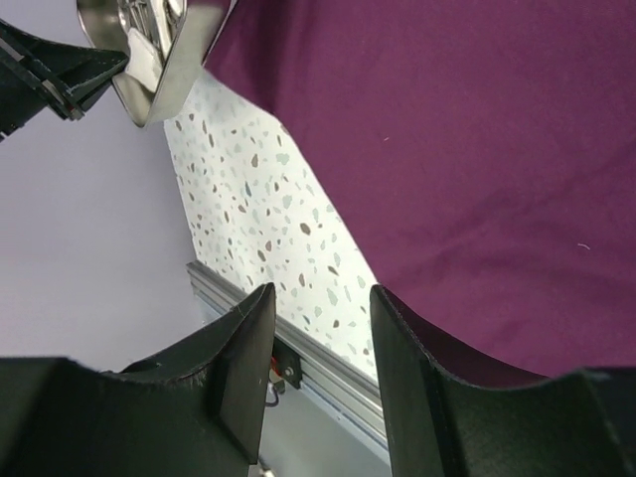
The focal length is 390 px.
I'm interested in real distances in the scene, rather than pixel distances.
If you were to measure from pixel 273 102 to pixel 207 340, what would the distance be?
0.371 m

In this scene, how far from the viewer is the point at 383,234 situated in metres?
0.360

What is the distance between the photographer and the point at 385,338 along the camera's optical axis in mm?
113

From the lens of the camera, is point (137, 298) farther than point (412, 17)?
Yes

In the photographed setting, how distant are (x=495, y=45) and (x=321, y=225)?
24.8 centimetres

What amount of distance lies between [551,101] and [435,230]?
0.123 meters

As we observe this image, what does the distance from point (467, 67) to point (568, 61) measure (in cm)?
5.9

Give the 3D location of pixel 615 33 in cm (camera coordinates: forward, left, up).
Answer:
(18.8, -14.1, 10.3)

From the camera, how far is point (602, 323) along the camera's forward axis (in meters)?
0.238

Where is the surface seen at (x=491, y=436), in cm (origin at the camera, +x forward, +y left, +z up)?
(5.0, -2.1, -2.5)

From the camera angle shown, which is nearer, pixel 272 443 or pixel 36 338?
pixel 36 338

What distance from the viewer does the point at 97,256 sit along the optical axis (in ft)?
2.371

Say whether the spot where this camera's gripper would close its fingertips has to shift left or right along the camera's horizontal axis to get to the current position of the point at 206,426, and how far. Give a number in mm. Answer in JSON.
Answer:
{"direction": "left", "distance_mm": 19}

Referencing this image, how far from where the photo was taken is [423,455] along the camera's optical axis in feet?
0.239

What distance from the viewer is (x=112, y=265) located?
74.5cm

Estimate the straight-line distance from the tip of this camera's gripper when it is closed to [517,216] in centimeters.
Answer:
17.1

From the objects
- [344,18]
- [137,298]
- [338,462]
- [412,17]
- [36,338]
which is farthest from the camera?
[137,298]

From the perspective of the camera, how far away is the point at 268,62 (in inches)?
15.55

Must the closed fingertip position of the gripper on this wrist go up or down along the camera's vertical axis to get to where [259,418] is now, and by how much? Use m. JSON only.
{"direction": "down", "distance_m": 0.034}

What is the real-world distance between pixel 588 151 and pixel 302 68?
0.252 m

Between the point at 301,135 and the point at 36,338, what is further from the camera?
the point at 36,338

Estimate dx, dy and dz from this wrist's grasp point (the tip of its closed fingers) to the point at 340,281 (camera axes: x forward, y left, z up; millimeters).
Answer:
(294, -18, -24)

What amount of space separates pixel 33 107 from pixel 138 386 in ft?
1.642

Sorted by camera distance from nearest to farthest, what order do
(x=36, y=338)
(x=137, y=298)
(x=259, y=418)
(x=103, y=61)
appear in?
1. (x=259, y=418)
2. (x=103, y=61)
3. (x=36, y=338)
4. (x=137, y=298)

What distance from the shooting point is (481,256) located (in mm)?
289

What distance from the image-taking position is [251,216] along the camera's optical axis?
551 millimetres

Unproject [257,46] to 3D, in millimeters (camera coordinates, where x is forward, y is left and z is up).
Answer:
(398, 70, 204)
